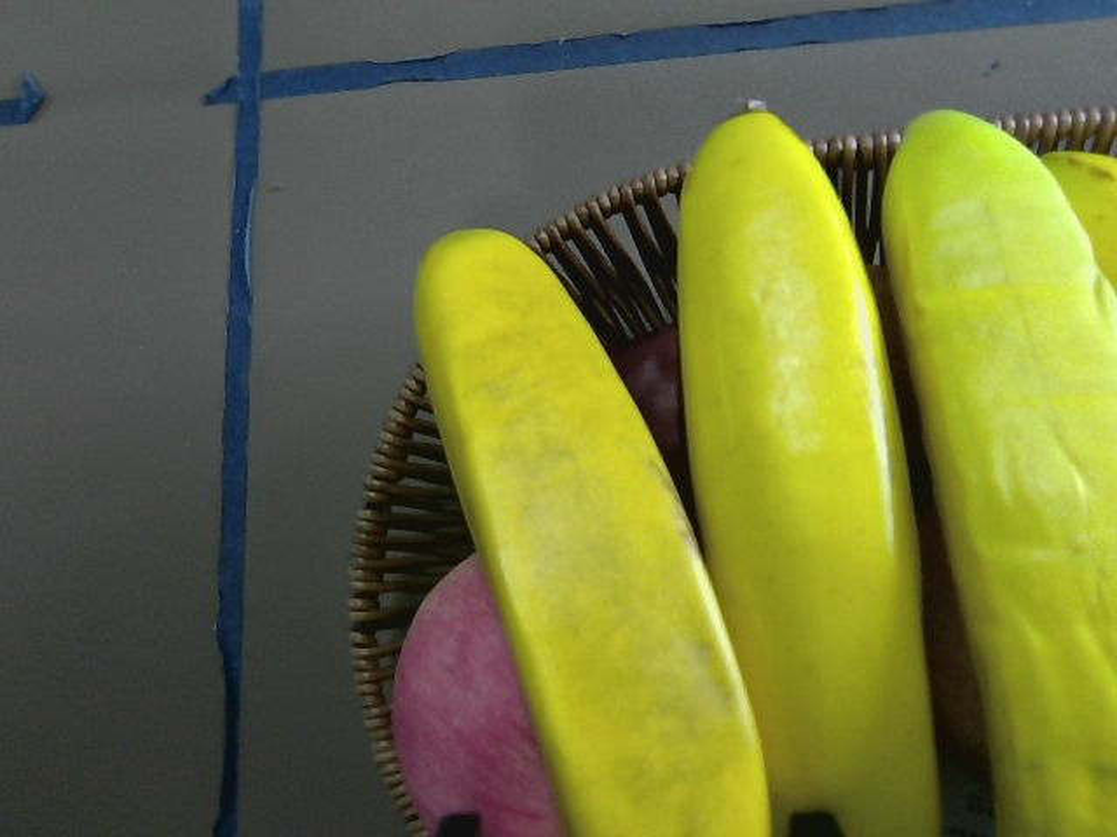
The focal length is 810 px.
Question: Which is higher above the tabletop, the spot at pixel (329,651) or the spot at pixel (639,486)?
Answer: the spot at pixel (639,486)

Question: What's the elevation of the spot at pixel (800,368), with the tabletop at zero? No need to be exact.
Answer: approximately 101 mm

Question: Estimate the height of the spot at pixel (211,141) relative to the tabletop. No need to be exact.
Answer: approximately 0 mm

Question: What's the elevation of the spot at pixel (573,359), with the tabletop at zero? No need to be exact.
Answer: approximately 94 mm

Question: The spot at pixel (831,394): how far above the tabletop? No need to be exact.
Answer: approximately 102 mm

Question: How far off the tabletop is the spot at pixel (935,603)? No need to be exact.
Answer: approximately 93 mm

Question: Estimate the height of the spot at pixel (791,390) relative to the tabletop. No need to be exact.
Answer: approximately 102 mm

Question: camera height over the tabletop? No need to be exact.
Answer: approximately 252 mm

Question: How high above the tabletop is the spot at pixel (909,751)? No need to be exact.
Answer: approximately 101 mm

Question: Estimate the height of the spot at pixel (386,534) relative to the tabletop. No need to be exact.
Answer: approximately 39 mm

